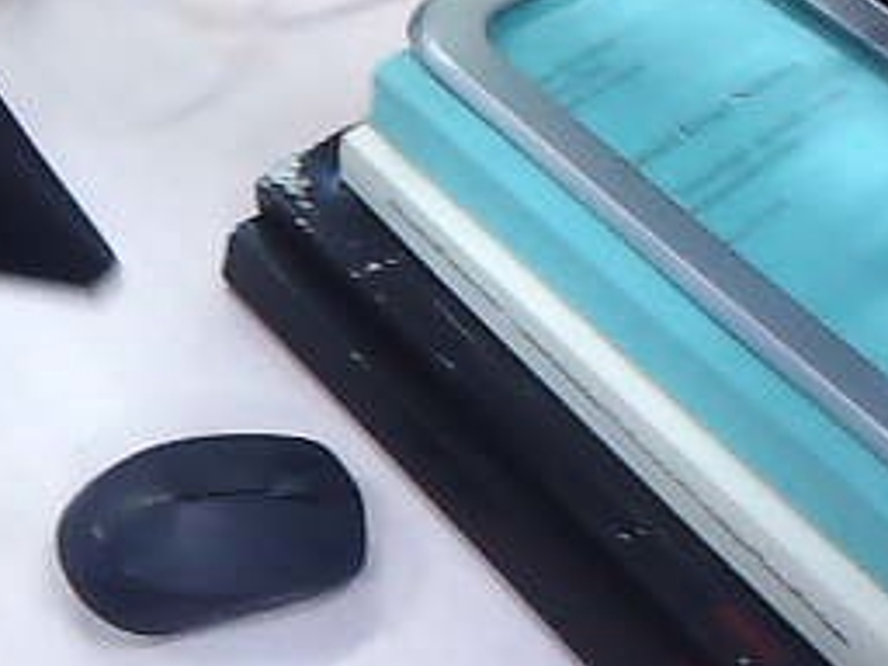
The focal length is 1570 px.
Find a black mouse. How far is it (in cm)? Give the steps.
Position in the image: (202, 528)
Edge pixels: (64, 564), (353, 492)
Size in pixels = √((353 − 64)² + (564 − 492)²) = 298 px
True size ≈ 9.3 cm
Depth = focal length × true size ÷ size in pixels = 1570 × 9.3 ÷ 298 = 49.0 cm
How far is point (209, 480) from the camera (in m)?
0.49
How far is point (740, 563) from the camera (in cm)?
46.2
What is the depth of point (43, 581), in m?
0.51
